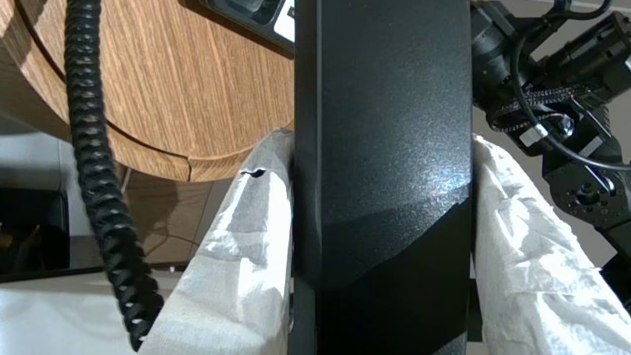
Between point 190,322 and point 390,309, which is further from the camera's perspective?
point 390,309

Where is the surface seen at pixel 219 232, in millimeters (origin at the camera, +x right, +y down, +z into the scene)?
(-15, 9, 85)

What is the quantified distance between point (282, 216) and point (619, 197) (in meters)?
0.413

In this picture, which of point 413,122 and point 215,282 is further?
point 413,122

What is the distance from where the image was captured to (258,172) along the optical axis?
0.099 m

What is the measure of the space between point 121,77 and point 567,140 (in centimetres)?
34.4

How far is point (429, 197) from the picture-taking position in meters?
0.100

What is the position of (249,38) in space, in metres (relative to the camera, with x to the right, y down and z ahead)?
(-0.049, -0.105, 0.416)

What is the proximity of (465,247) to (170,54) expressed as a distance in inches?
11.74

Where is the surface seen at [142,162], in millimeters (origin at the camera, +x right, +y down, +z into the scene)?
(-111, -10, 355)

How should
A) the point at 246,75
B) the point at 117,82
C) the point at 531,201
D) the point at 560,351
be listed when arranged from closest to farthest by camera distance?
the point at 560,351, the point at 531,201, the point at 117,82, the point at 246,75

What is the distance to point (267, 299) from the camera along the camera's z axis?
0.075 m

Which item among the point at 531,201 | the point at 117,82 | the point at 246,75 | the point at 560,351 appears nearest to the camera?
the point at 560,351

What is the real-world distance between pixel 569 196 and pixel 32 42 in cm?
39.6

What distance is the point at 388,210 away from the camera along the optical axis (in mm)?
99

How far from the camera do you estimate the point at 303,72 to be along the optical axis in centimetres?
10.1

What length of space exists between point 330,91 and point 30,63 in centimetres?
24.2

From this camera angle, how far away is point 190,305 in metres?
0.073

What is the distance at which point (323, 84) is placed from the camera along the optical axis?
9.8 centimetres

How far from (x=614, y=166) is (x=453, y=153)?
37.8 cm

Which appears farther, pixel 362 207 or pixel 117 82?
pixel 117 82

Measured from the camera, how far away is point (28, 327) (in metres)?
0.443

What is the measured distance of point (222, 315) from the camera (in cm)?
7.2
